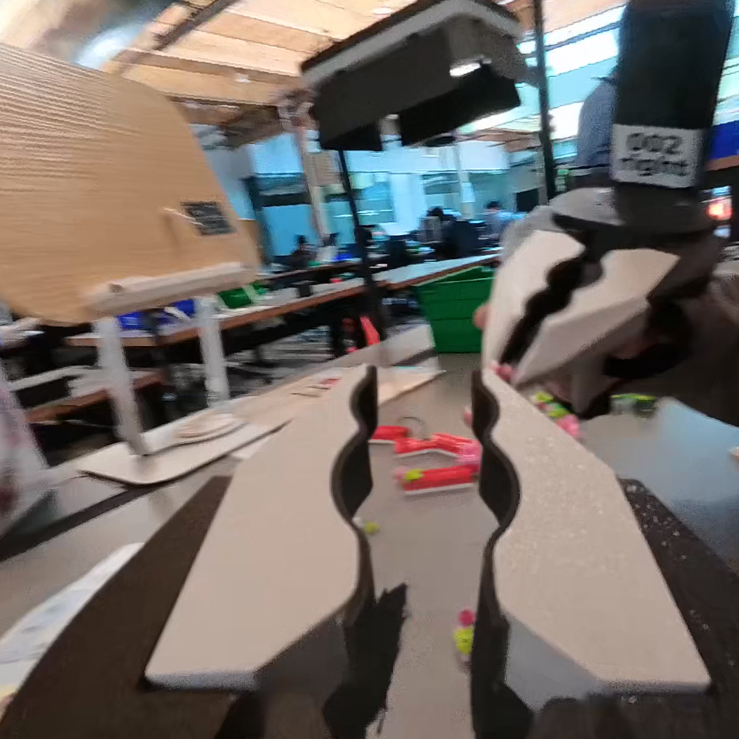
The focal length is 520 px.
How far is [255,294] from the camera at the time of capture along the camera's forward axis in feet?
8.065

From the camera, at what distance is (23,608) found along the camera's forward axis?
325mm

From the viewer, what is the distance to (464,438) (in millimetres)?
448

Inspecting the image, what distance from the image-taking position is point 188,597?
7.2 centimetres

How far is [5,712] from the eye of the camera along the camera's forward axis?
6.0 centimetres

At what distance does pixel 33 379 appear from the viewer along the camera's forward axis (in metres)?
1.739

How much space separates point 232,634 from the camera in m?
0.066

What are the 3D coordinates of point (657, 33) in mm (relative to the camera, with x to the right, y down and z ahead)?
(117, -132, 215)

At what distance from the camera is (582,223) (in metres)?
0.241

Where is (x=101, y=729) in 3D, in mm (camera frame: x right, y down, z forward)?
(-29, 40, 57)

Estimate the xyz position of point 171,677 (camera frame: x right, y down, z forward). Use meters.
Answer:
(-0.023, 0.037, 0.062)

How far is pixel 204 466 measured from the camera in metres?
0.504
